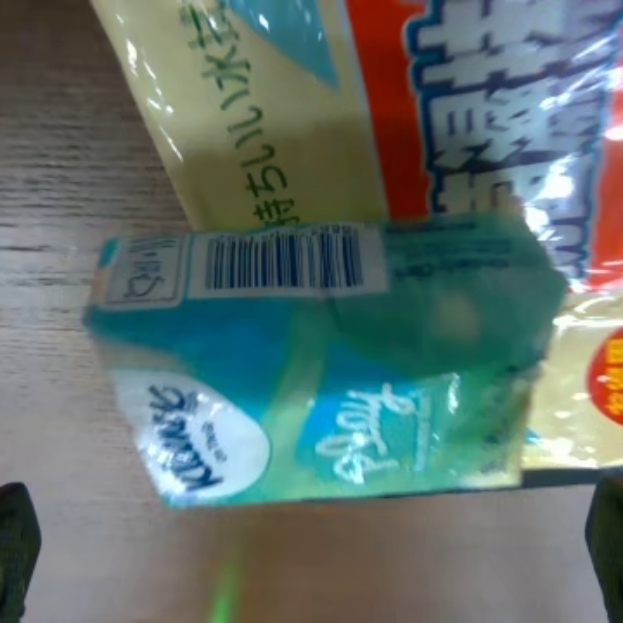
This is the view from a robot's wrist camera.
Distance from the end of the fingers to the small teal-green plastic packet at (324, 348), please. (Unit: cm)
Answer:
3.1 cm
